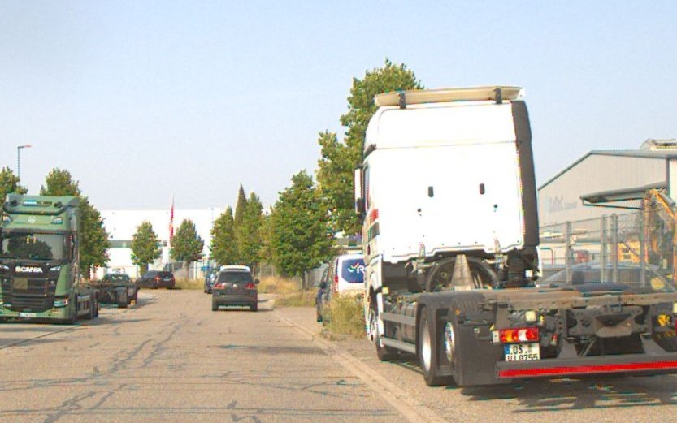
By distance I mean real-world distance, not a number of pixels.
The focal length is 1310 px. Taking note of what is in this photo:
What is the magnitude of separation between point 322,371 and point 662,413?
7196 mm

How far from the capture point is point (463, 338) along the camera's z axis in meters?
14.0

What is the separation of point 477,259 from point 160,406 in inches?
298

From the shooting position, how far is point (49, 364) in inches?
808

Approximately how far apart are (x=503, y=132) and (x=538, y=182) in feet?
2.93

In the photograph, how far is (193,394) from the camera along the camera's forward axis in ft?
49.2

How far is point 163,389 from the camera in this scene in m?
15.7

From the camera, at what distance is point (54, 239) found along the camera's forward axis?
39.6m

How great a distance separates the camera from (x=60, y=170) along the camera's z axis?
63621mm

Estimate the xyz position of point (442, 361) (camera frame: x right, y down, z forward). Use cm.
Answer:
(120, 166, 1529)

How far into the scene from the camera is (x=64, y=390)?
15648 mm

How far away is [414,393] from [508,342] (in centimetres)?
252

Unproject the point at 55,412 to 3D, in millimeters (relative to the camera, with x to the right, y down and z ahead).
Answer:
(-2893, 1958, 13214)

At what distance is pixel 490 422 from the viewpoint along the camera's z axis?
12.3 metres

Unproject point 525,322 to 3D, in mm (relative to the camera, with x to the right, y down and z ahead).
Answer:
(1817, 1037, 12955)

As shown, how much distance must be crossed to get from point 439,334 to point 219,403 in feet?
9.52

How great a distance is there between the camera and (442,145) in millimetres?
20065

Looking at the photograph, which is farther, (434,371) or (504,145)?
(504,145)

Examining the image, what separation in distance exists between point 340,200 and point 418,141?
8.18 metres
